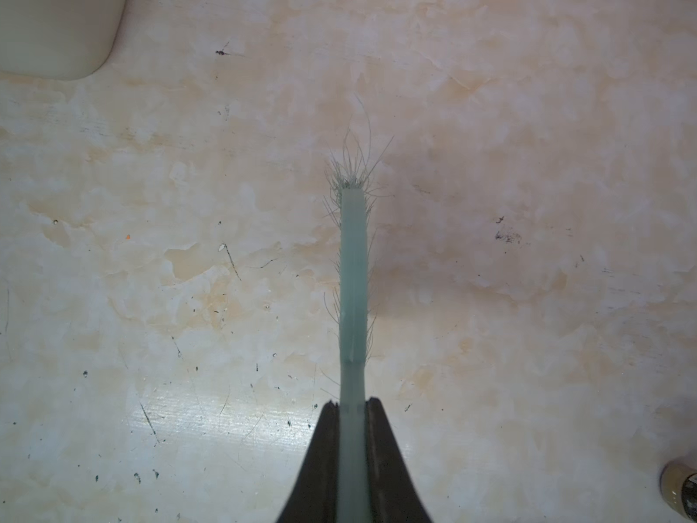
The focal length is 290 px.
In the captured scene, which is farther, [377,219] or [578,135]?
[578,135]

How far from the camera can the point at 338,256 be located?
0.887 feet

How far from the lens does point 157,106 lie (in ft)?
0.888

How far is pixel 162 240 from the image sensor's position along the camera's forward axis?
26.1 centimetres

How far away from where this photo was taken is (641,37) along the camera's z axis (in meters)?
0.315

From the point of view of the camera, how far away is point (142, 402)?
0.817 ft

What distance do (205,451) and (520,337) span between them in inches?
11.46

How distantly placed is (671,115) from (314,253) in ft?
1.346

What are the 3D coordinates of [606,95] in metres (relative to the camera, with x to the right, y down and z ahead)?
(0.278, -0.168, 0.305)

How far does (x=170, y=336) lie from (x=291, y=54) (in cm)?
27.1

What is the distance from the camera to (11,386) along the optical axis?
0.799 ft

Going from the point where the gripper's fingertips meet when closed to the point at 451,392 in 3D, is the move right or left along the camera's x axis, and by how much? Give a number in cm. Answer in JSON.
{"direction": "right", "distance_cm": 9.3}

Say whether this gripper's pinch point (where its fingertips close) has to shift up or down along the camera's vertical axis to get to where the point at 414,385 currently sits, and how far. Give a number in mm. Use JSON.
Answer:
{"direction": "down", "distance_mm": 56}

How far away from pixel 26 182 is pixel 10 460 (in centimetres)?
21.3

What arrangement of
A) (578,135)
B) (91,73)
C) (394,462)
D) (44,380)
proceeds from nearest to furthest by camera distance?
1. (394,462)
2. (44,380)
3. (91,73)
4. (578,135)

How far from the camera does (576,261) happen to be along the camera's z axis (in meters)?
0.286

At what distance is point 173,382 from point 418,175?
0.279 m

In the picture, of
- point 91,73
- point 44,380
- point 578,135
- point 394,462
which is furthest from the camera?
point 578,135

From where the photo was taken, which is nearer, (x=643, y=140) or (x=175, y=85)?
(x=175, y=85)

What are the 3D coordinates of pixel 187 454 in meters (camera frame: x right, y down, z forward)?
(-0.132, 0.148, 0.248)

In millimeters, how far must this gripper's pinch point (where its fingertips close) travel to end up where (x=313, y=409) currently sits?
179

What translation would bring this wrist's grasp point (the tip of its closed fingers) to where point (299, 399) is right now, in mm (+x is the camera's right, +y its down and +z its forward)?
(-43, 64, 161)

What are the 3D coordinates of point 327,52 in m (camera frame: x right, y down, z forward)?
(-0.021, -0.198, 0.287)

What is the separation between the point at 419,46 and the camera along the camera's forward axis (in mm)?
295

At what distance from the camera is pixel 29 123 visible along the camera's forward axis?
26.1 cm

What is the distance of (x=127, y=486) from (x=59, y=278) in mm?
170
